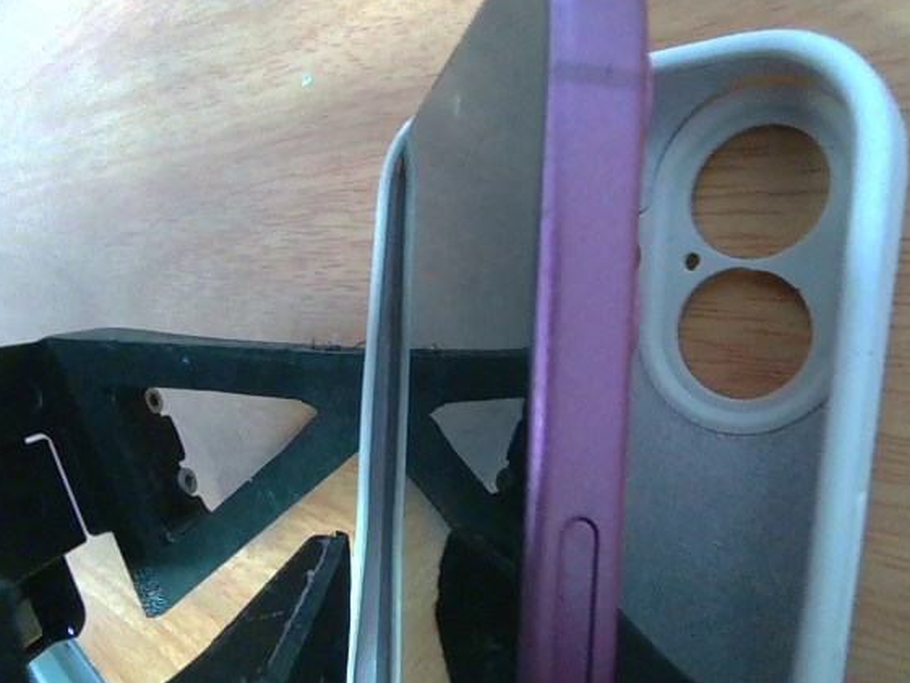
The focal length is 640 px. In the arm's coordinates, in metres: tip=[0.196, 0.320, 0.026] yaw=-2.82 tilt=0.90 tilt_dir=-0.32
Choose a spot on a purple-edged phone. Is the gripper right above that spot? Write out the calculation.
Purple-edged phone: pixel (526, 133)
Where the gripper would land: (503, 548)
Gap right in the picture: about 0.036 m
Gap up in the picture: about 0.050 m
Picture right, in the arm's axes = (cos(yaw), sin(yaw)) = (cos(-2.82), sin(-2.82)) = (-0.949, -0.316)
Picture up, in the arm's axes = (-sin(yaw), cos(yaw)) = (0.316, -0.949)
Move = gap right * picture right + gap up * picture up = 0.036 * (-0.949, -0.316) + 0.050 * (0.316, -0.949) = (-0.018, -0.059) m
New position = tip + move = (0.196, 0.320) + (-0.018, -0.059) = (0.178, 0.261) m
Length of the move = sqrt((-0.018)^2 + (-0.059)^2) = 0.062 m
Lined up (within 0.02 m)? 0.062 >= 0.02, so no
